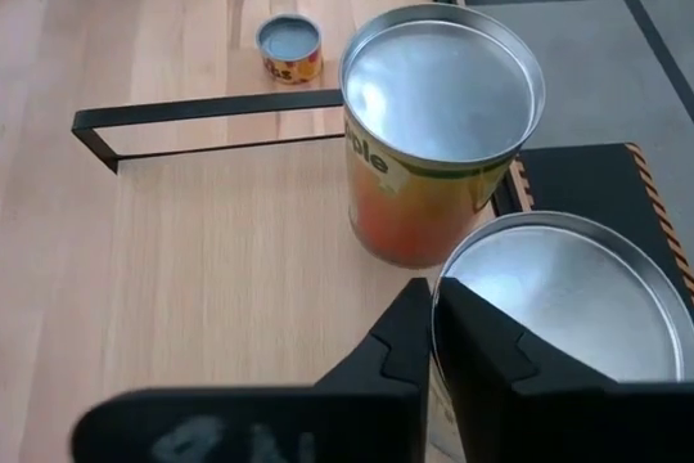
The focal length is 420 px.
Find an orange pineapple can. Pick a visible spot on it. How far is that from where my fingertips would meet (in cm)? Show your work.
Where the fingertips would meet: pixel (437, 302), depth: about 10.9 cm
Orange pineapple can: pixel (288, 37), depth: about 43.0 cm
Forward = object depth - fingertip depth = 43.0 - 10.9 = 32.1 cm
Right of the fingertips: about -12.4 cm
Down from the fingertips: about -22.1 cm
Straight-line distance = sqrt(forward^2 + right^2 + down^2) = sqrt(32.1^2 + (-12.4)^2 + (-22.1)^2) = 40.9 cm
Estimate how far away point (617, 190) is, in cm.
122.6
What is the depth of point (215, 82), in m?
0.427
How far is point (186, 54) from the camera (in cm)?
43.8
